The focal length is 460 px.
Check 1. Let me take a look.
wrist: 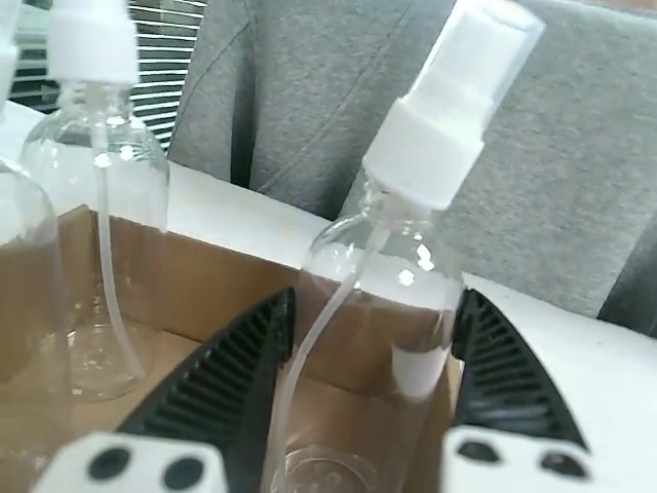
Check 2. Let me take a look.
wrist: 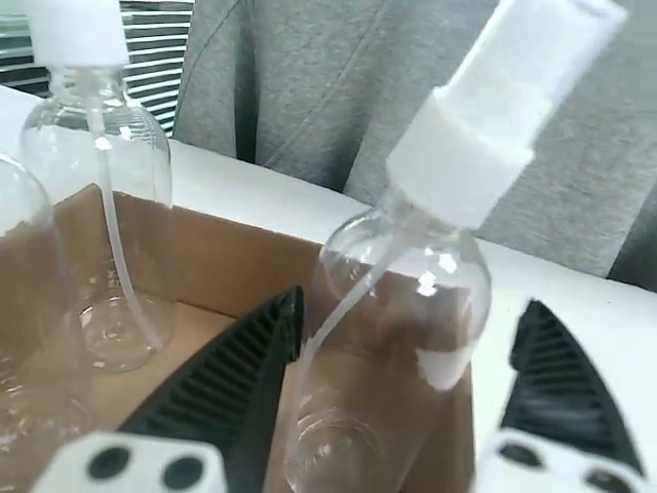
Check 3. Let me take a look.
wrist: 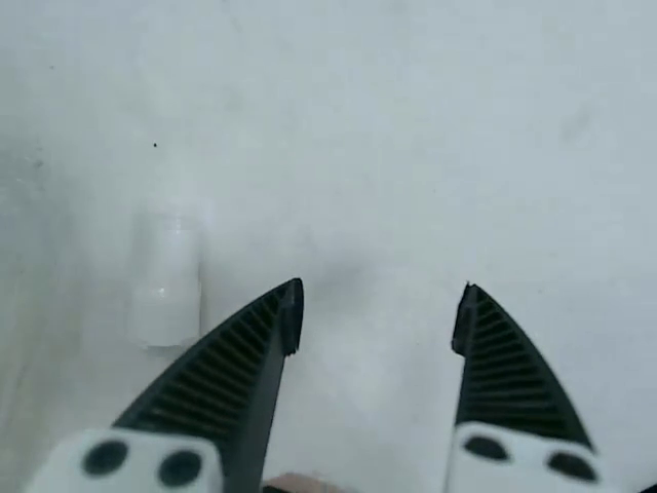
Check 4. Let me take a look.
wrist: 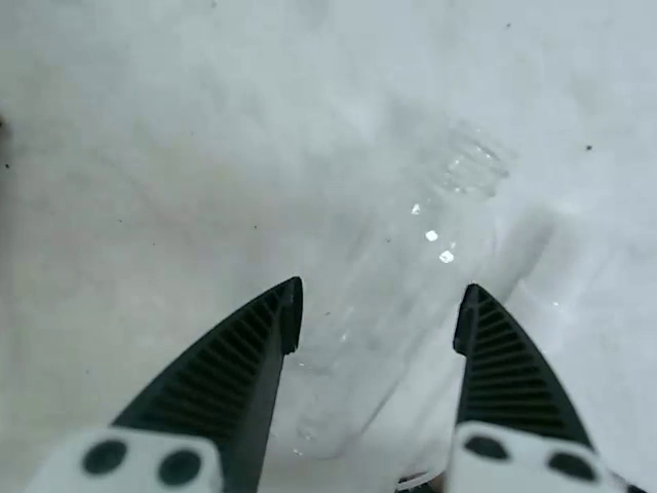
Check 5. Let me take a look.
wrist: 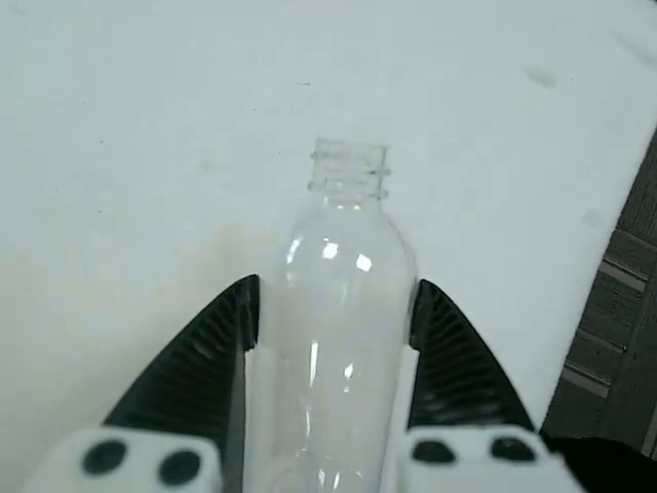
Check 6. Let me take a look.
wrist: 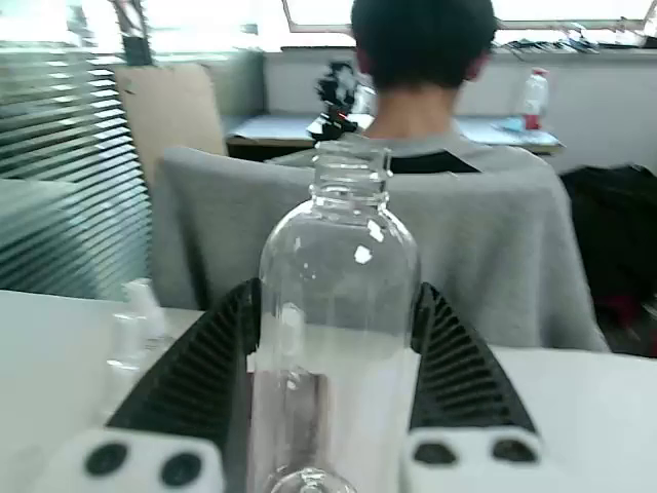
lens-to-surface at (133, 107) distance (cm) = 112
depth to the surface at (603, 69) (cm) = 188
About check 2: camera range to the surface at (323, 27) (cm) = 31
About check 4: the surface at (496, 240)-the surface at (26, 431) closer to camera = surface at (496, 240)
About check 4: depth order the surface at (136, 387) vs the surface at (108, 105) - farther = surface at (136, 387)
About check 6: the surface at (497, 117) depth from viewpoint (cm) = 204
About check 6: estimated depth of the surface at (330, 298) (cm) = 13
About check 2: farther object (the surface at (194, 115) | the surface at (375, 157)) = surface at (194, 115)
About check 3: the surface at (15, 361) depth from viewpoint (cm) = 18
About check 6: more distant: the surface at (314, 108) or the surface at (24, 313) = surface at (314, 108)
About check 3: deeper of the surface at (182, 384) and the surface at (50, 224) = surface at (50, 224)
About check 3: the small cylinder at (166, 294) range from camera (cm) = 18
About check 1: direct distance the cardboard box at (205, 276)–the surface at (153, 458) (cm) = 12
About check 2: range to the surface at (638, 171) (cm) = 25
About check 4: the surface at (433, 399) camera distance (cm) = 19
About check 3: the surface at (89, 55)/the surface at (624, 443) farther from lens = surface at (624, 443)
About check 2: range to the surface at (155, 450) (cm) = 7
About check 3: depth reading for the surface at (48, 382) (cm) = 19
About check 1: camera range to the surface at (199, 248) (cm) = 18
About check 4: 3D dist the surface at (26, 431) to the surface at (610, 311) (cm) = 25
